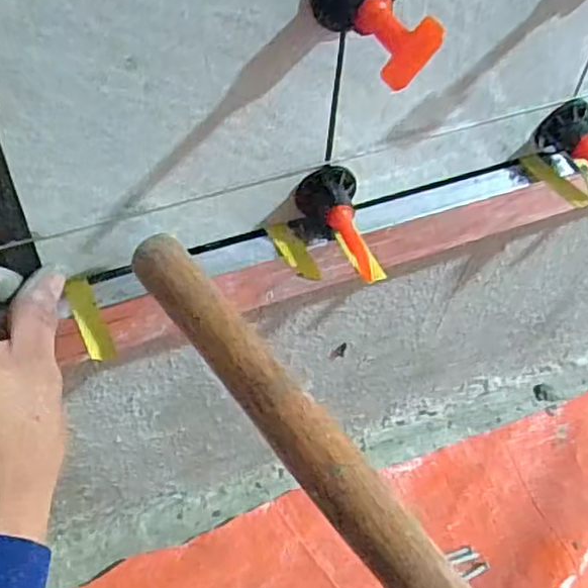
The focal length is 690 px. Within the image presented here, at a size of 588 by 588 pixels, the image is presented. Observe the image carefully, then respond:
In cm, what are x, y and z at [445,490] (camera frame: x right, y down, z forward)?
(15.3, 19.9, 70.3)

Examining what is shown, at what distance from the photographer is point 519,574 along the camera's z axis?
64.3cm

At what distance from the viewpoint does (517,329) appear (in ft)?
2.25

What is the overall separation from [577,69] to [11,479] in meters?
0.35

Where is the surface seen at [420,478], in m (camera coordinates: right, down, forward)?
(0.129, 0.189, 0.709)

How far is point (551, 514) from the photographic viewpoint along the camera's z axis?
2.254 ft

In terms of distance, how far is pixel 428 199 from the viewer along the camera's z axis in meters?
0.41

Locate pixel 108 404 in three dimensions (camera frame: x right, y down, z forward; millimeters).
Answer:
(-134, 80, 488)

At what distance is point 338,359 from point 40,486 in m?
0.34

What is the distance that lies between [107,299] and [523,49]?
242 mm

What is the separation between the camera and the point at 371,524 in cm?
24.4

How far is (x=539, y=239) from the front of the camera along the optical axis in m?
0.56

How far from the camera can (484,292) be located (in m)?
0.59

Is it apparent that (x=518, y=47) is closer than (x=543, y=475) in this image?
Yes

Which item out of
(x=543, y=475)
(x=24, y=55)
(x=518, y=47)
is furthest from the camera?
(x=543, y=475)

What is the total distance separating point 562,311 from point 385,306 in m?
0.24

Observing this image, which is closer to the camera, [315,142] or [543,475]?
[315,142]

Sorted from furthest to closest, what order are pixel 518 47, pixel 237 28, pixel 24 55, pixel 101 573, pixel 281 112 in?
1. pixel 101 573
2. pixel 518 47
3. pixel 281 112
4. pixel 237 28
5. pixel 24 55

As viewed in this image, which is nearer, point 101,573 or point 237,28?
point 237,28

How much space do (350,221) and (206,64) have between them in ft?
0.36

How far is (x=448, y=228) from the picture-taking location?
0.42 m

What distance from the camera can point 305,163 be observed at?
34.9 cm

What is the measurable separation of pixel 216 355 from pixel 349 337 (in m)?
0.28
